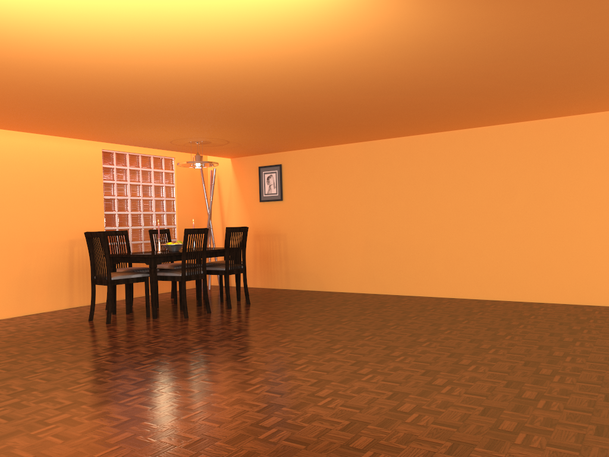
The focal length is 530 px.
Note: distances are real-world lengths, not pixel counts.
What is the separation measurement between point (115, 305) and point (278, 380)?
2.85 meters

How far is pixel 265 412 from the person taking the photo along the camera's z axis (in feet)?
7.48

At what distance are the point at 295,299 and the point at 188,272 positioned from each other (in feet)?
4.39

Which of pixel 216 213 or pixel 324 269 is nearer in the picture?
pixel 324 269

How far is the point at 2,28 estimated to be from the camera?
7.66ft

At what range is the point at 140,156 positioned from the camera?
635cm

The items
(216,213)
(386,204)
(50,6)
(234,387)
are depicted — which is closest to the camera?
(50,6)

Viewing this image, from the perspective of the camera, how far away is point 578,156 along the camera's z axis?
4.75 m

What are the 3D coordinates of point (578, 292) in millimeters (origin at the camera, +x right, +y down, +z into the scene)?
(2484, 580, 4784)

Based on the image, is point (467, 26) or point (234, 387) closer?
point (467, 26)

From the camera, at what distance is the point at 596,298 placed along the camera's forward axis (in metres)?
4.71

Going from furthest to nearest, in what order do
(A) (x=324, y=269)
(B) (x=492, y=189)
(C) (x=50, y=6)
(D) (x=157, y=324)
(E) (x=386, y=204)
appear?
(A) (x=324, y=269)
(E) (x=386, y=204)
(B) (x=492, y=189)
(D) (x=157, y=324)
(C) (x=50, y=6)

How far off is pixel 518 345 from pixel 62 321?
12.5ft

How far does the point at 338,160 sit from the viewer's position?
6.14 metres

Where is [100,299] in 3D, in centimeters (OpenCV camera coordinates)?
(-226, 78, 585)

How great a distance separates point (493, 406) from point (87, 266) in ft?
15.4

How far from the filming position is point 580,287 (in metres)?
4.77

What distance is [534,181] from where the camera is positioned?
4966 mm

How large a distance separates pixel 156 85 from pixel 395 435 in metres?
2.52

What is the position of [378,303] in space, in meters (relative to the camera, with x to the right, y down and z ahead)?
(0.74, 0.74, 5.24)

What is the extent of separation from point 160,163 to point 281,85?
3.61 m

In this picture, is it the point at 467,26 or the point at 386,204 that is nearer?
the point at 467,26

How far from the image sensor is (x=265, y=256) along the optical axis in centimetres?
677
